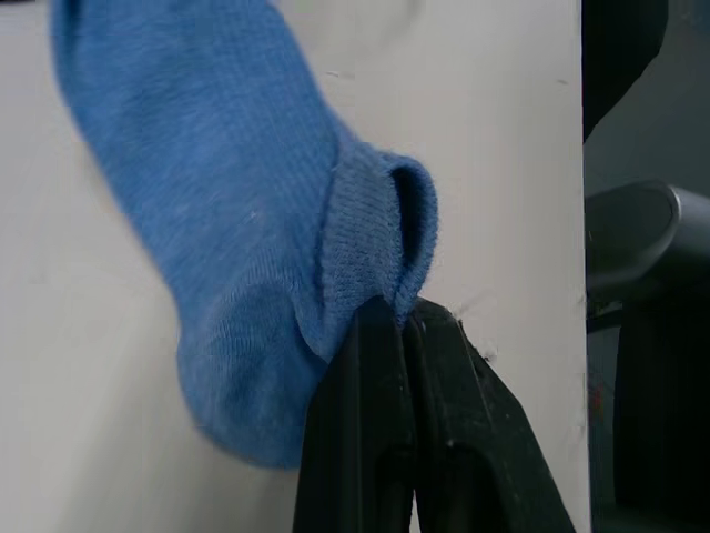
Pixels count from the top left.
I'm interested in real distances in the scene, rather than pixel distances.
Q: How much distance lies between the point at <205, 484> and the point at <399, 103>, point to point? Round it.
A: approx 6 in
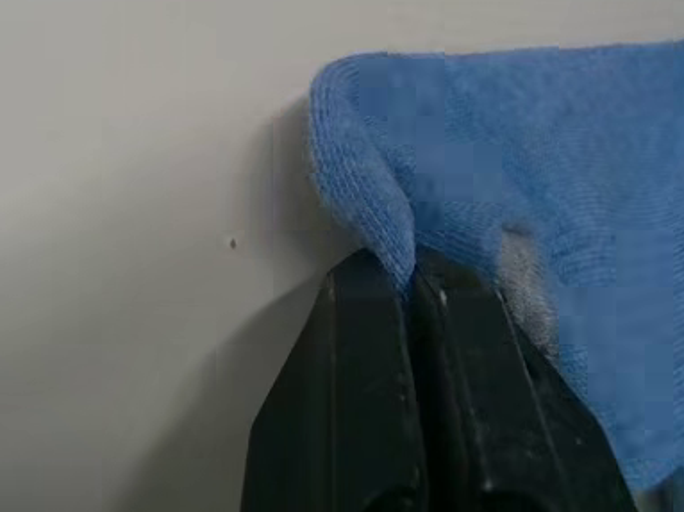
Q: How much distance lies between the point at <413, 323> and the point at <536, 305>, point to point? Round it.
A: approx 1 in
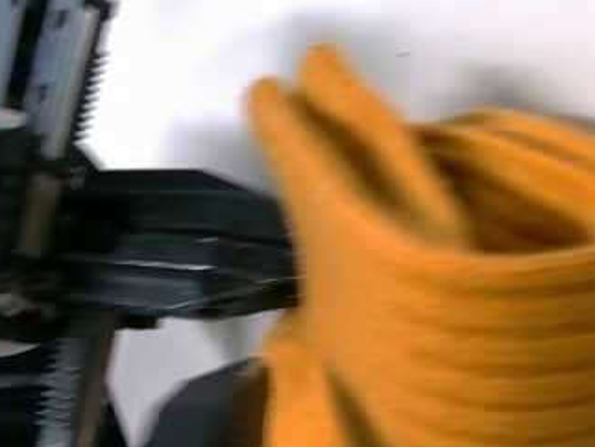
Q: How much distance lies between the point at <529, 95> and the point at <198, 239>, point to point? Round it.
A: approx 3 in
